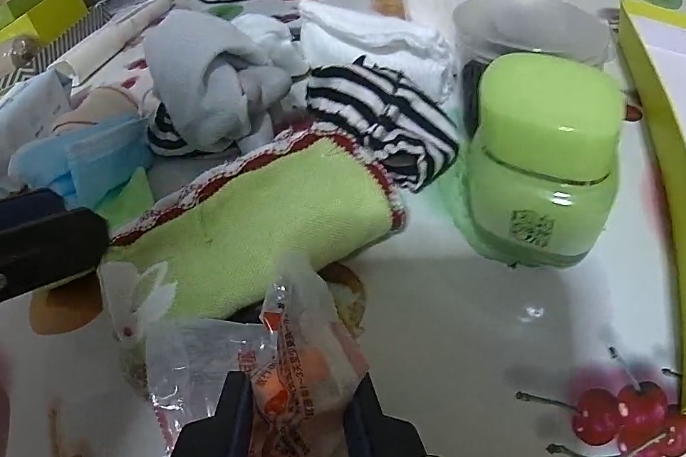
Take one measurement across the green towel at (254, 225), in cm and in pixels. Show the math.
Real size ≈ 8.7 cm
Opposite edges: (155, 276), (376, 163)
Apparent size = √((376 − 155)² + (276 − 163)²) = 248 px
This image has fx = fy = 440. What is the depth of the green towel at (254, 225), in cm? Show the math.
Depth = focal length × real size / apparent size = 440 × 8.7 / 248 = 15.4 cm
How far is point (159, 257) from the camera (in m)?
0.152
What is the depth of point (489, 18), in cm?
14.7
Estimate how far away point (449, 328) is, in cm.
13.9
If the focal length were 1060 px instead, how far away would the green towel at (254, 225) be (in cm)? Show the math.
Depth = focal length × real size / apparent size = 1060 × 8.7 / 248 = 37.2 cm
